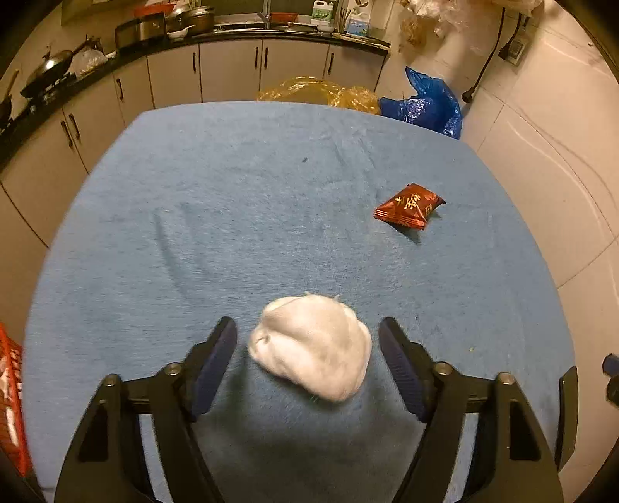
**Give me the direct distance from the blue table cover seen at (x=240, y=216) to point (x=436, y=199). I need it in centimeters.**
19.7 centimetres

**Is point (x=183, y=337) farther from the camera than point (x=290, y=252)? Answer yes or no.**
no

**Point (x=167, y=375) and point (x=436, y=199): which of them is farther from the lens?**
point (x=436, y=199)

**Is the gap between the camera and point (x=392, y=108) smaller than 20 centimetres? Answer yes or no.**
no

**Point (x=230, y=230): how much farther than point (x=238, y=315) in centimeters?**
3.6 centimetres

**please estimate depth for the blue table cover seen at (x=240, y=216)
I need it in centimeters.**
20.1 centimetres

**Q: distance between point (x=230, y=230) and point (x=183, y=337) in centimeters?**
9.4 centimetres

